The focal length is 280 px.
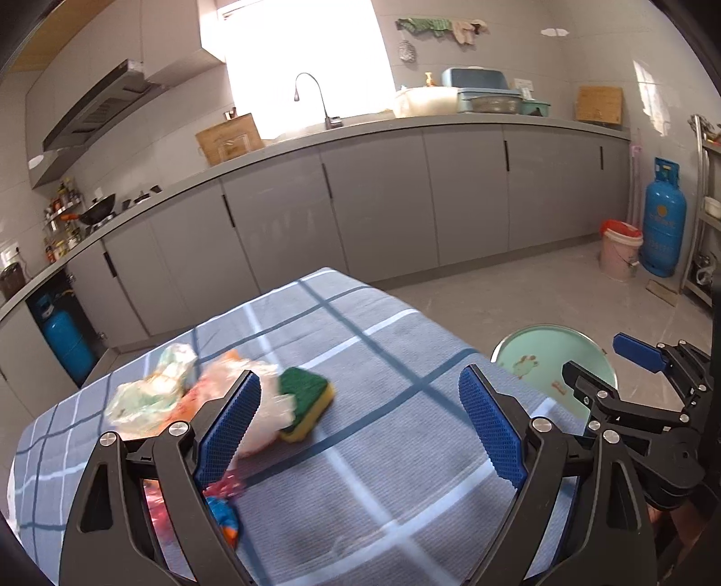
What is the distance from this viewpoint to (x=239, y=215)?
1068mm

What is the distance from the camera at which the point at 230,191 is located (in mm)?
1011

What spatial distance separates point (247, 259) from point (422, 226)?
0.791 metres

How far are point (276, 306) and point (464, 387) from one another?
0.371 meters

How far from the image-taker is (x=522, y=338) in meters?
0.407

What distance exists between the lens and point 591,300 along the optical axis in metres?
0.937

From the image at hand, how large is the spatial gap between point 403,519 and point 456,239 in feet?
4.072

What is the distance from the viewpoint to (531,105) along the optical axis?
41.26 inches

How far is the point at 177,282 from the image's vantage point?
1.176m

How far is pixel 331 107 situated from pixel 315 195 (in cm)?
73.0

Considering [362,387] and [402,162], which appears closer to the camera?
[362,387]

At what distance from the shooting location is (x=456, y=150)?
3.336ft

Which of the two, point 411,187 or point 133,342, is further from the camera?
point 133,342

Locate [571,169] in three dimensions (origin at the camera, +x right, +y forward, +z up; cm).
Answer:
(117.0, 106.8, 69.3)

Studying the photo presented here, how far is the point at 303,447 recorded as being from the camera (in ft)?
0.718

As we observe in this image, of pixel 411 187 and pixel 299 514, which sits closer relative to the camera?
pixel 299 514

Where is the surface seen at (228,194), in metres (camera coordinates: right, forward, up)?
(-0.533, 1.016, 0.421)

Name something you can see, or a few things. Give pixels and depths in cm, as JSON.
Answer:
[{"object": "table", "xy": [361, 451], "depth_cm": 20.7}, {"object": "green-and-yellow sponge", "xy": [307, 408], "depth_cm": 22.5}, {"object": "checked tabletop", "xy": [361, 406], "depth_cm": 24.8}]
